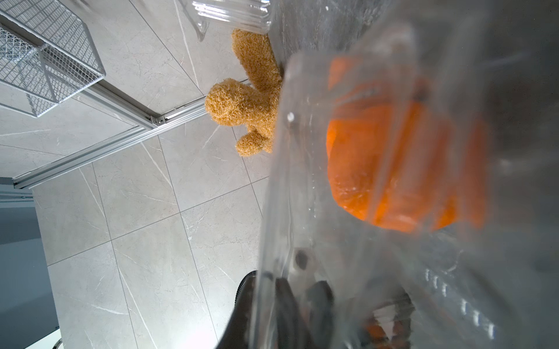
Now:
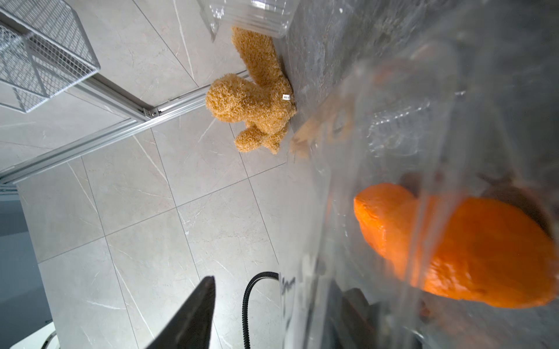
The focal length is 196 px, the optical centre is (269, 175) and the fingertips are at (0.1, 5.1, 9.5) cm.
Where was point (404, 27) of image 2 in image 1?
[381, 15]
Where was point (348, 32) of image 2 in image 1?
[335, 29]
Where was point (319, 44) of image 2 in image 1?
[311, 45]
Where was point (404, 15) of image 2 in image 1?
[381, 3]
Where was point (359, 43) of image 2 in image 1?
[345, 38]
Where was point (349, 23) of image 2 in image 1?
[334, 20]
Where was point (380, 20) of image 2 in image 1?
[360, 12]
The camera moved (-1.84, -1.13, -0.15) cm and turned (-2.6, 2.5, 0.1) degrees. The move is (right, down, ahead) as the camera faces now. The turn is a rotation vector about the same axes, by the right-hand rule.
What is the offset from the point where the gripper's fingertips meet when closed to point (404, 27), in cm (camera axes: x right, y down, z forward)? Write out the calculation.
In image 1: (381, 15)
Lens distortion: small
Corrected for the turn = (381, 15) rotated by (2.6, -2.5, -0.1) degrees = (374, 4)
Disparity in x = 374 − 404 = -30 px
Pixels from centre = 374 − 269 = 105 px
Depth = (focal length × move right − pixels from centre × move ahead) / disparity = (196 × (-1.84) − 105 × (-0.15)) / (-30) = (-360.64 − (-15.75)) / (-30) = -344.89 / (-30) = 11.5 cm
Right of the camera ≈ 8.0 cm
Down from the camera ≈ -8.1 cm
From the fingertips = (right, down, depth) − fingertips = (8.0, -8.1, 11.5) − (0.1, 5.1, 9.5) = (7.9, -13.2, 2.0) cm
Is that point where the fingertips would close? no
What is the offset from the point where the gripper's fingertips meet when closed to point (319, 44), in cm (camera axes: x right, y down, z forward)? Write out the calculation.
In image 1: (311, 45)
Lens distortion: small
Corrected for the turn = (311, 45) rotated by (2.6, -2.5, -0.1) degrees = (303, 33)
Disparity in x = 303 − 319 = -16 px
Pixels from centre = 303 − 269 = 34 px
Depth = (focal length × move right − pixels from centre × move ahead) / disparity = (196 × (-1.84) − 34 × (-0.15)) / (-16) = (-360.64 − (-5.1)) / (-16) = -355.54 / (-16) = 22.2 cm
Right of the camera ≈ 5.8 cm
Down from the camera ≈ -13.8 cm
From the fingertips = (right, down, depth) − fingertips = (5.8, -13.8, 22.2) − (0.1, 5.1, 9.5) = (5.7, -18.9, 12.7) cm
Is that point where the fingertips would close? no
